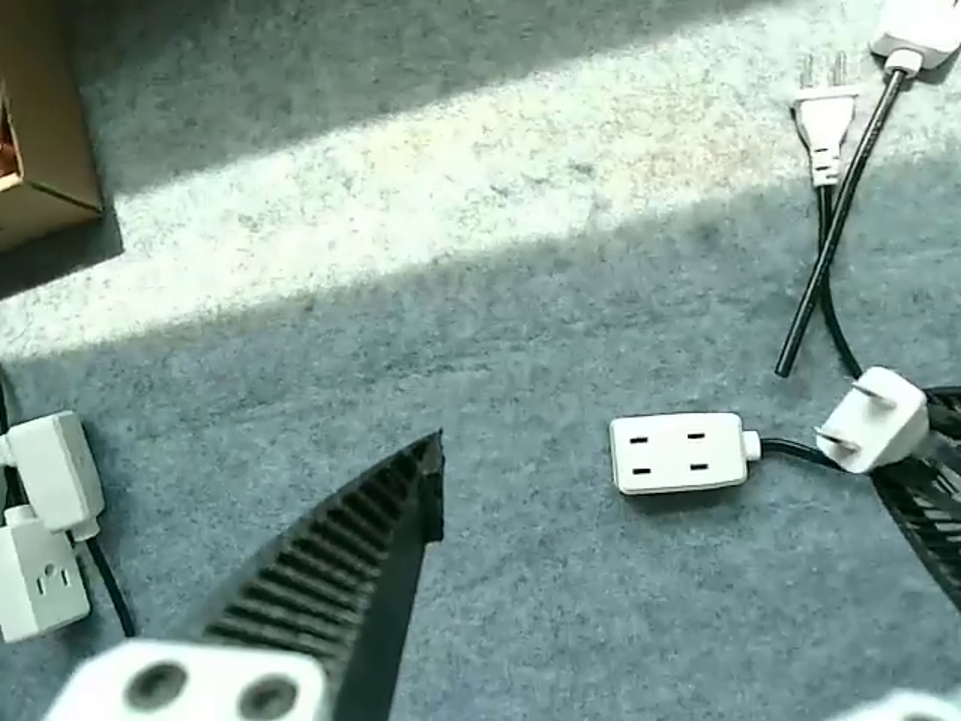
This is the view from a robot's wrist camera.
Question: Camera distance of the held plug? Answer in meters.
Answer: 0.149

Question: Can I get the width of the held plug? Answer in meters.
Answer: 0.024

